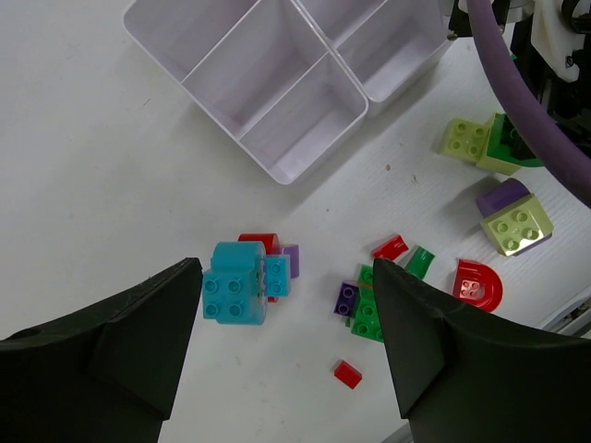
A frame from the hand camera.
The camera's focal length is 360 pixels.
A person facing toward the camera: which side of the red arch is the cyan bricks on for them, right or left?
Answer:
Right.
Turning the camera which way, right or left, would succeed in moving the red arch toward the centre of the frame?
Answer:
Right.
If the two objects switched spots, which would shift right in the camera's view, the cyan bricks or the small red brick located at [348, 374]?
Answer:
The cyan bricks.
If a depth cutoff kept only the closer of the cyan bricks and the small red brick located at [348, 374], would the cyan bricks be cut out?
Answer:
No.
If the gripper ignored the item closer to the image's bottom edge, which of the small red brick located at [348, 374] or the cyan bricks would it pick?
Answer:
The cyan bricks.
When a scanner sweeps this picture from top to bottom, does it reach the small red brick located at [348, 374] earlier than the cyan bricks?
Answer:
No.
